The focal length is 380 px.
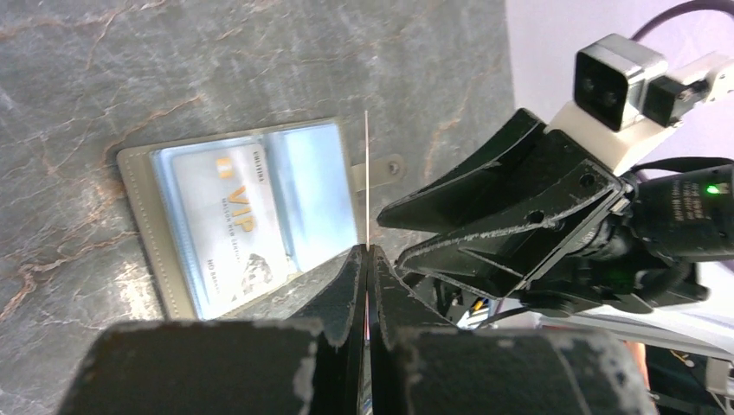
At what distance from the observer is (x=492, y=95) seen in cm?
55.9

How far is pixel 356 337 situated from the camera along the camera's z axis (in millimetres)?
66

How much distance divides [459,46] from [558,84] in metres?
0.256

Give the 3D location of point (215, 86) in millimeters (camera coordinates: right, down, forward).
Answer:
(-91, -71, 216)

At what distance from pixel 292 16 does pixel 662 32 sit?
0.557 metres

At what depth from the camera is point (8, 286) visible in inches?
5.82

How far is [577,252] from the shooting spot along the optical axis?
26.4 centimetres

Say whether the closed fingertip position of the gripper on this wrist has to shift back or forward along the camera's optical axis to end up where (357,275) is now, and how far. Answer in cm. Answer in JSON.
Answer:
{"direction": "back", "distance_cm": 4.1}

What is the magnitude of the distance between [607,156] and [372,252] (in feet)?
0.557

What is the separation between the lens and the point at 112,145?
0.175m

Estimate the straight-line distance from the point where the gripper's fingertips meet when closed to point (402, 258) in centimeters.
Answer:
6.9

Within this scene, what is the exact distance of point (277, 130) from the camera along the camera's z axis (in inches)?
9.72

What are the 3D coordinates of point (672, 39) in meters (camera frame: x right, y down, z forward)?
(0.426, -0.242, 0.528)

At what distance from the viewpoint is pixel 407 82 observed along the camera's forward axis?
0.377m

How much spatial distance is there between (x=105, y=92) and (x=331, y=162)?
139mm

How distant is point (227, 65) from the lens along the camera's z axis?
8.72 inches

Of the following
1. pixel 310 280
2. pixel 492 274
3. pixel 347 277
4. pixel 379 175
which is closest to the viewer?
pixel 347 277

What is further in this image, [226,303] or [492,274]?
[492,274]

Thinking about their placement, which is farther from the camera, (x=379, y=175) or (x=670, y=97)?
(x=379, y=175)

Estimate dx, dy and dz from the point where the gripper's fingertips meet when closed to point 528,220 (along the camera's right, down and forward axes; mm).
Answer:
(88, -12, 57)

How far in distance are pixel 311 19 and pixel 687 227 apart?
0.949 feet

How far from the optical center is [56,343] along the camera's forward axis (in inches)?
6.29

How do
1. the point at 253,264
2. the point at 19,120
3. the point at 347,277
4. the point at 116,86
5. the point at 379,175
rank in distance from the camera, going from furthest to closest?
the point at 379,175, the point at 253,264, the point at 116,86, the point at 19,120, the point at 347,277

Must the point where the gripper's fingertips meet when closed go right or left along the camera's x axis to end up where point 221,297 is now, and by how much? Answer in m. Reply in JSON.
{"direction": "left", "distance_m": 0.083}

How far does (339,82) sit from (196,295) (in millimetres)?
189

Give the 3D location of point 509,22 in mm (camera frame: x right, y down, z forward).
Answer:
(233, -321, 637)

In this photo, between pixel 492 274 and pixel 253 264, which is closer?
pixel 253 264
